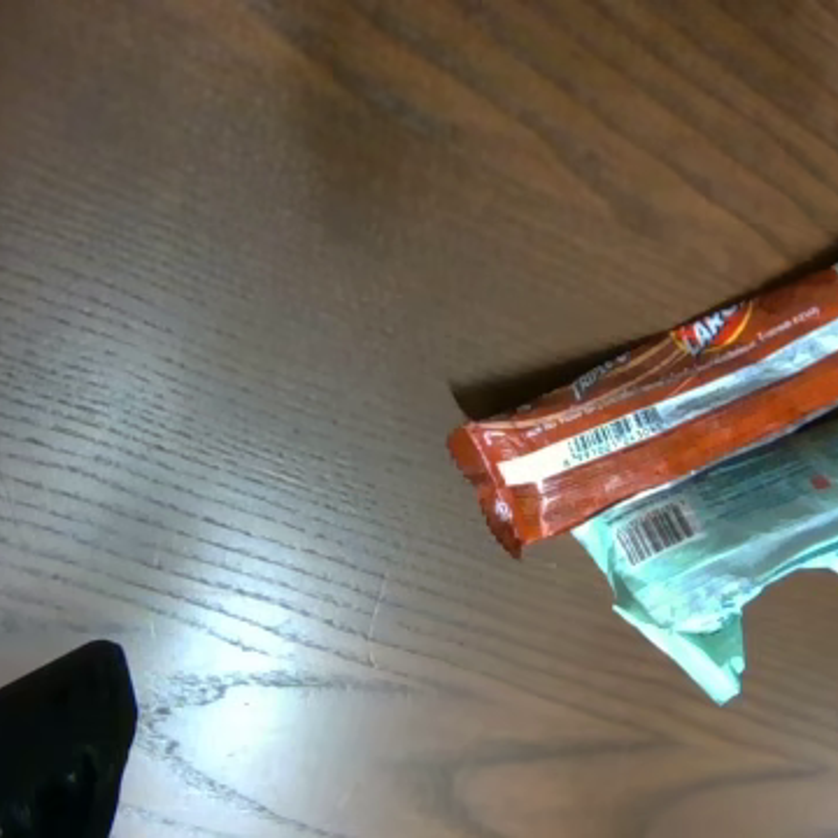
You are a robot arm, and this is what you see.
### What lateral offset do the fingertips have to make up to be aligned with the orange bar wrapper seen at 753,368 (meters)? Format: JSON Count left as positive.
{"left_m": -0.086}

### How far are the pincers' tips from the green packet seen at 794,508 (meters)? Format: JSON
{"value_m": 0.180}

